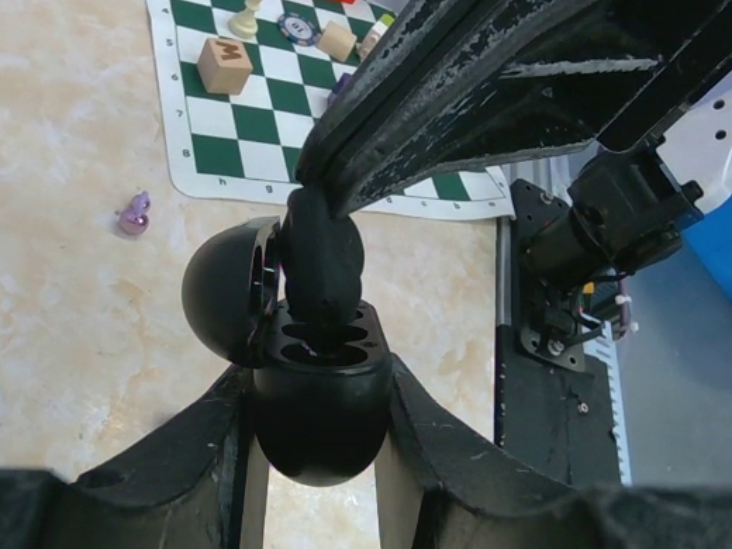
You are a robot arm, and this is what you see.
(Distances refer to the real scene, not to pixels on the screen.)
The spot at (185, 103) lies at a distance from the spot at (532, 292) of about 327 mm.
From where the picture was taken, the spot at (185, 103) is about 457 mm away.
As the crow flies, the spot at (572, 334) to the spot at (85, 414) is 393 mm.
Of the spot at (41, 20) and the spot at (49, 348), the shallower in depth is the spot at (49, 348).
